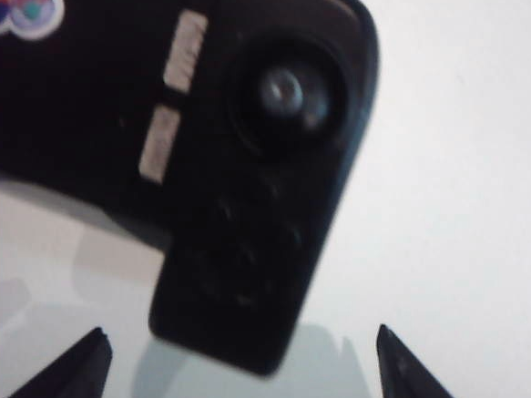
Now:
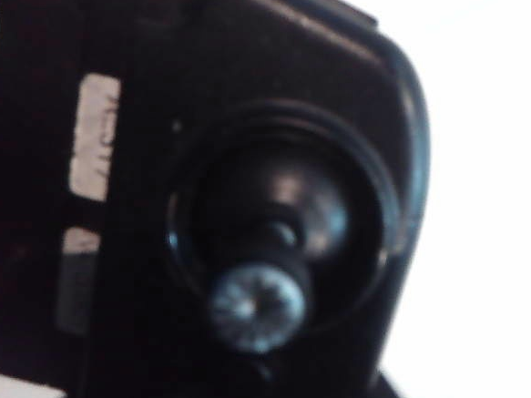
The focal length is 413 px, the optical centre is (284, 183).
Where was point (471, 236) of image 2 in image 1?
[429, 146]
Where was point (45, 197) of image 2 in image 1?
[142, 93]
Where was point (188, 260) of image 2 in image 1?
[237, 120]
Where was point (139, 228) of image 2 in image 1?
[206, 102]
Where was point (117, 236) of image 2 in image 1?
[192, 108]
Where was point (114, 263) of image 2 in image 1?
[190, 125]
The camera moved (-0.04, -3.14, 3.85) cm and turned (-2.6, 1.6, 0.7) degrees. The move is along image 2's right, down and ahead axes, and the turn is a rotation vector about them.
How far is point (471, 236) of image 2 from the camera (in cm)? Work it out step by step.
Same point in image 1: (429, 146)
Lens distortion: small
Without the rotation = (429, 146) rotated by (2.6, -1.6, -0.7) degrees = (416, 126)
Parallax in y = 126 - 236 = -110 px
Pixels from centre = 126 - 183 = -57 px
Depth = (focal length * move down - pixels from centre * move ahead) / parallax = (413 * (-3.14) - (-57) * 3.85) / (-110) = (-1296.82 - (-219.45)) / (-110) = -1077.37 / (-110) = 9.8 cm
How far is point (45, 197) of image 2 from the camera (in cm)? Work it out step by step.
Same point in image 1: (142, 93)
Lens distortion: small
Without the rotation = (142, 93) rotated by (2.6, -1.6, -0.7) degrees = (126, 74)
Parallax in y = 74 - 197 = -123 px
Pixels from centre = 74 - 183 = -109 px
Depth = (focal length * move down - pixels from centre * move ahead) / parallax = (413 * (-3.14) - (-109) * 3.85) / (-123) = (-1296.82 - (-419.65)) / (-123) = -877.17 / (-123) = 7.1 cm
